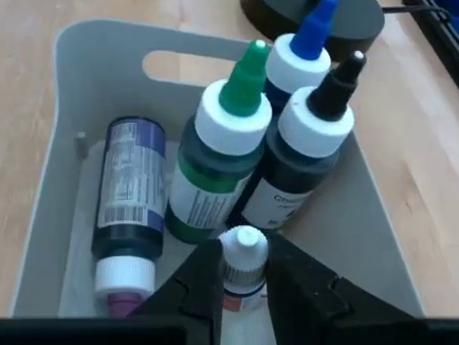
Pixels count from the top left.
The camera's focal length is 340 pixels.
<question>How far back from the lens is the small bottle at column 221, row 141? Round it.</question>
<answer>Close to 13 cm.</answer>
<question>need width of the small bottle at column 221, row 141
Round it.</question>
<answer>Something like 3 cm.</answer>
